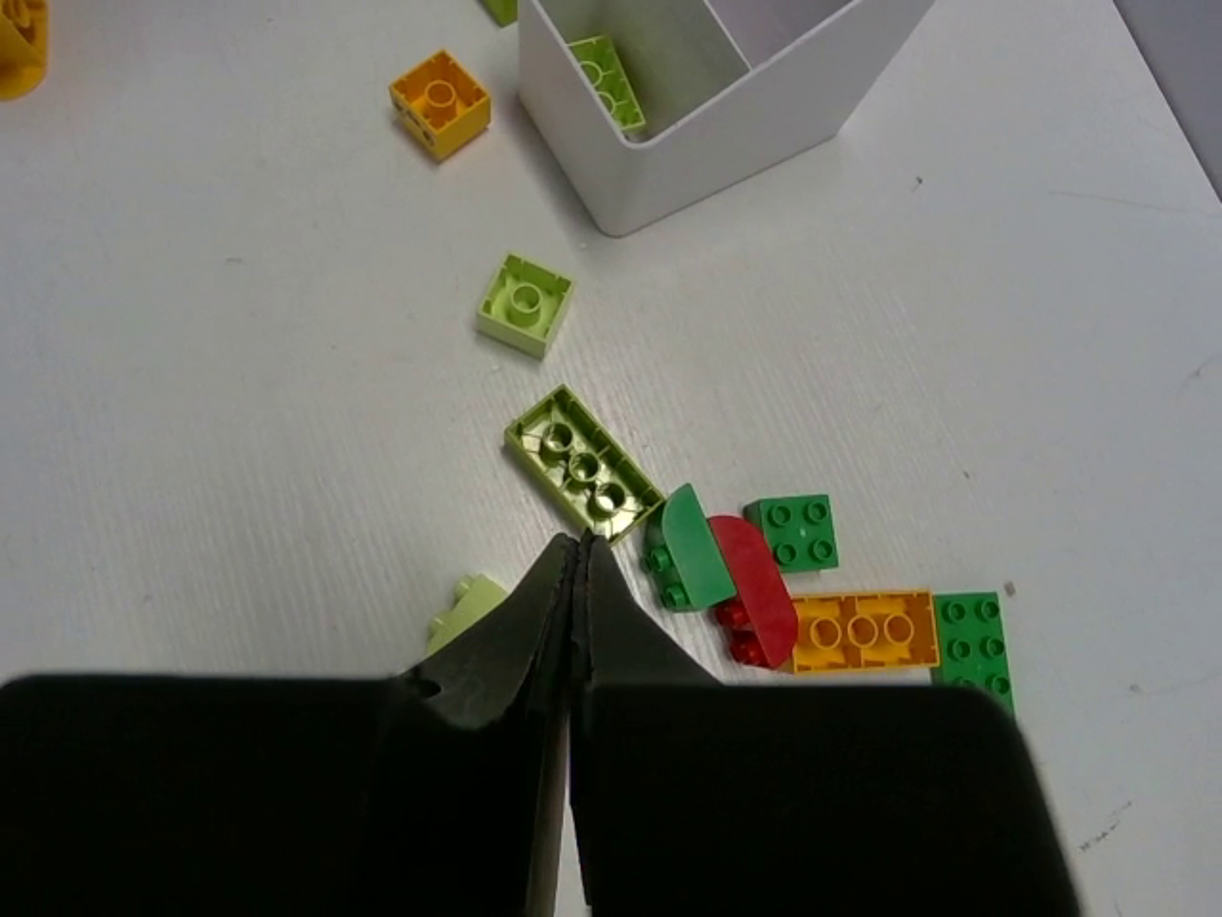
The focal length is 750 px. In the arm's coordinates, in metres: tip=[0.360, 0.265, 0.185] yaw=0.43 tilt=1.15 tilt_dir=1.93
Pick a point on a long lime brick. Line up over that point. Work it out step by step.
Long lime brick: at (579, 459)
Spot straight below the gripper: (529, 609)
Offset right in the picture: about 0.017 m
Offset up in the picture: about 0.061 m
Picture right, in the arm's axes = (cos(yaw), sin(yaw)) = (cos(0.43), sin(0.43)) = (0.909, 0.417)
Picture up, in the arm's axes = (-sin(yaw), cos(yaw)) = (-0.417, 0.909)
Move = offset right * picture right + offset up * picture up = 0.017 * (0.909, 0.417) + 0.061 * (-0.417, 0.909) = (-0.010, 0.063) m
Goal = tip + move = (0.360, 0.265) + (-0.010, 0.063) = (0.350, 0.328) m
Distance to move = sqrt((-0.010)^2 + 0.063^2) = 0.064 m
Lined up before moving (within 0.02 m)? 0.064 >= 0.02, so no
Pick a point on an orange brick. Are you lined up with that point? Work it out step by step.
Orange brick: at (860, 631)
Spot straight below the gripper: (529, 609)
Offset right in the picture: about 0.139 m
Offset up in the picture: about -0.007 m
Picture right, in the arm's axes = (cos(yaw), sin(yaw)) = (cos(0.43), sin(0.43)) = (0.909, 0.417)
Picture up, in the arm's axes = (-sin(yaw), cos(yaw)) = (-0.417, 0.909)
Move = offset right * picture right + offset up * picture up = 0.139 * (0.909, 0.417) + (-0.007) * (-0.417, 0.909) = (0.129, 0.052) m
Goal = tip + move = (0.360, 0.265) + (0.129, 0.052) = (0.489, 0.317) m
Distance to move = sqrt(0.129^2 + 0.052^2) = 0.139 m
Lined up (within 0.02 m)? 0.139 >= 0.02, so no
